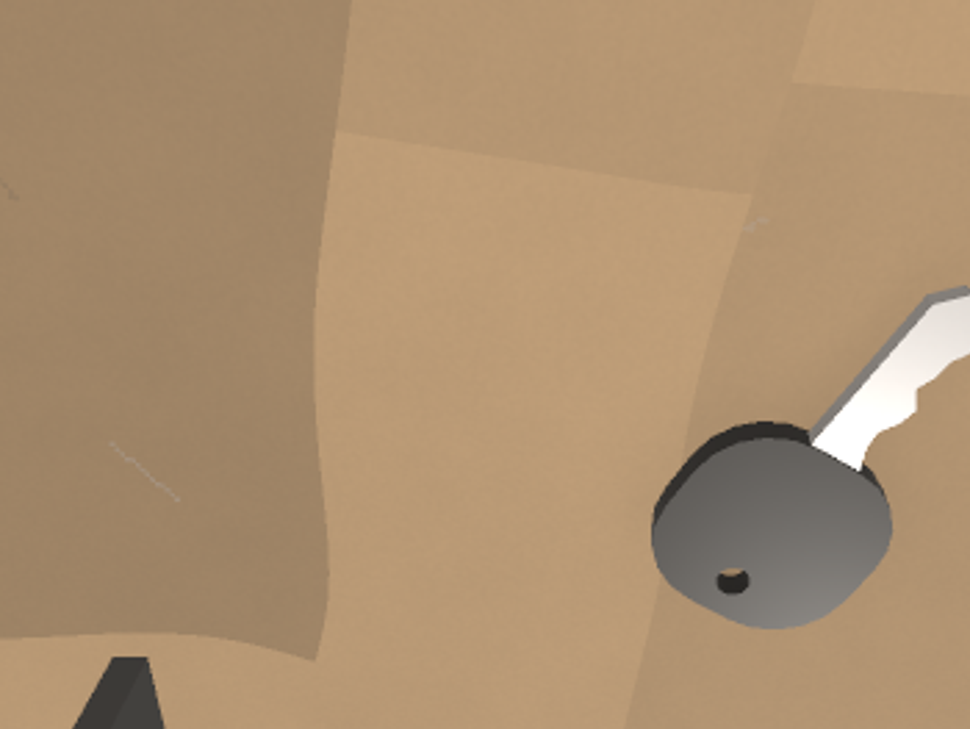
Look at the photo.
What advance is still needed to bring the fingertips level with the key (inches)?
1.2
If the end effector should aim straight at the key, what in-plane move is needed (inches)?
right: 0.9 / up: 0.1
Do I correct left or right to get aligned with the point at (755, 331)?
right
